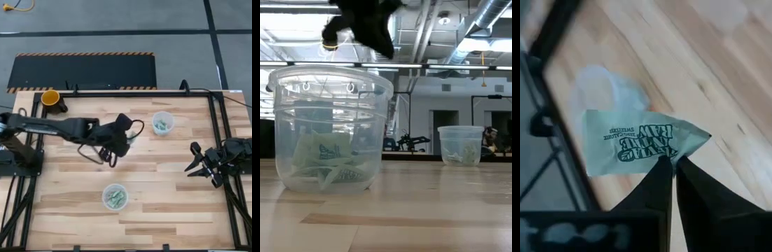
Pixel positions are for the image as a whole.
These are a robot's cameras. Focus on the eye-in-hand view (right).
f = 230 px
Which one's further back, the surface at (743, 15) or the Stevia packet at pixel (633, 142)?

the surface at (743, 15)

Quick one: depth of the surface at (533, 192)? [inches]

94.3 inches

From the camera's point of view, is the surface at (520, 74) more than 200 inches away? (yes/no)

no

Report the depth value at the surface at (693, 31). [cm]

30.8 centimetres

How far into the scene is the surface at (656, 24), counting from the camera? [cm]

34.8 centimetres

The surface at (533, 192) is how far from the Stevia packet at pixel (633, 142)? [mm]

2661 millimetres

